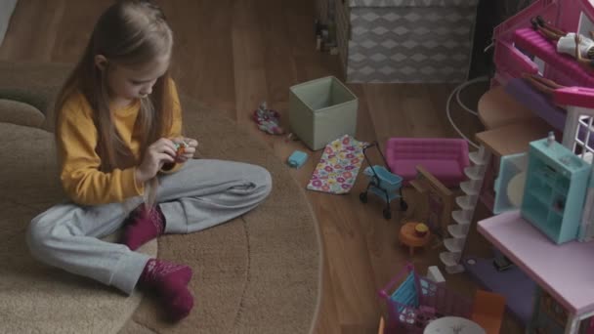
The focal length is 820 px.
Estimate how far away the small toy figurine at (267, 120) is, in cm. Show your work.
Opposite edges: (255, 109), (283, 133)
Actual span ≈ 10.2 cm
Apparent span = √((283 - 255)² + (133 - 109)²) = 37 px
Distance = focal length · actual span / apparent span = 820 · 10.2 / 37 = 226.1 cm
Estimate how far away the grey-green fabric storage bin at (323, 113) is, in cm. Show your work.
Opposite edges: (321, 77), (321, 148)
Actual span ≈ 18.8 cm
Apparent span = 148 - 77 = 71 px
Distance = focal length · actual span / apparent span = 820 · 18.8 / 71 = 217.1 cm
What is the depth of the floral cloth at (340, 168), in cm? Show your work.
Opposite edges: (350, 135), (326, 192)
Actual span ≈ 15.7 cm
Apparent span = √((350 - 326)² + (192 - 135)²) = 62 px
Distance = focal length · actual span / apparent span = 820 · 15.7 / 62 = 207.6 cm
